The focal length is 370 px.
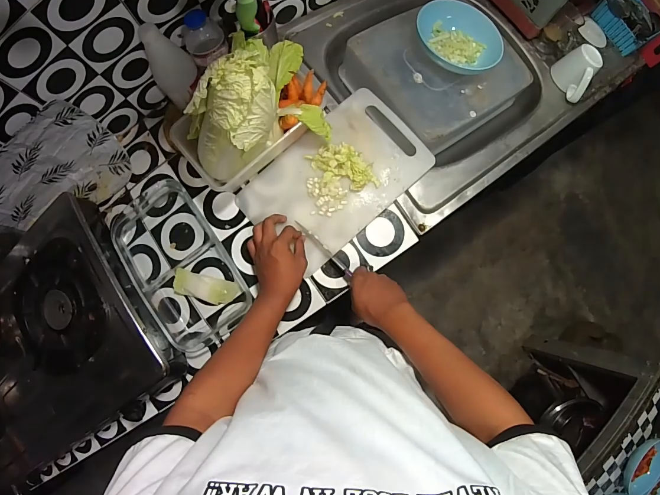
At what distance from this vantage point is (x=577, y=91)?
631mm

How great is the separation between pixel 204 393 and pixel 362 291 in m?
0.288

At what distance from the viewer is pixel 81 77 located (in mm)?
430

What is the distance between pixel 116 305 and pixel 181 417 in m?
0.254

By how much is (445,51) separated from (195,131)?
490 millimetres

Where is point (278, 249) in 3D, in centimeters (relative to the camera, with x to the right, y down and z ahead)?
(-7.8, 0.3, 55.2)

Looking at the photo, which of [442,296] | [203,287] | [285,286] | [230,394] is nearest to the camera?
[230,394]

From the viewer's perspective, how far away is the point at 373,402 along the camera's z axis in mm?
326

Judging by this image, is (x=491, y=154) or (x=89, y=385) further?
(x=491, y=154)

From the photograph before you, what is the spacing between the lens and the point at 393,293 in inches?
21.21

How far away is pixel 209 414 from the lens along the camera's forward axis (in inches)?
13.96

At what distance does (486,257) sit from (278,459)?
4.578 feet

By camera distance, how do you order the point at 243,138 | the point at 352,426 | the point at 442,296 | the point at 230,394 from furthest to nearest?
the point at 442,296 > the point at 243,138 > the point at 230,394 > the point at 352,426

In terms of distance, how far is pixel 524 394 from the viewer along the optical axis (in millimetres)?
1260

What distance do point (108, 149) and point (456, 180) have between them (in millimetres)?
683

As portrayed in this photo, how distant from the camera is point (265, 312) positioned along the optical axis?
1.648 ft

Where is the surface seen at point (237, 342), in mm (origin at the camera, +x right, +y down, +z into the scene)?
(-121, 124, 455)

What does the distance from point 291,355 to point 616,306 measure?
6.198ft

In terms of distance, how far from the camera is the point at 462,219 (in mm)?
1480

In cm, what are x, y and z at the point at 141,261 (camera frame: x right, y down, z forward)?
(-35.0, 2.2, 61.2)

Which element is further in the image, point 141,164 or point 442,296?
point 442,296

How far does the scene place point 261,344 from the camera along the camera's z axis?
1.550 ft

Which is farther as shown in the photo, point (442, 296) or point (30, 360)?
point (442, 296)
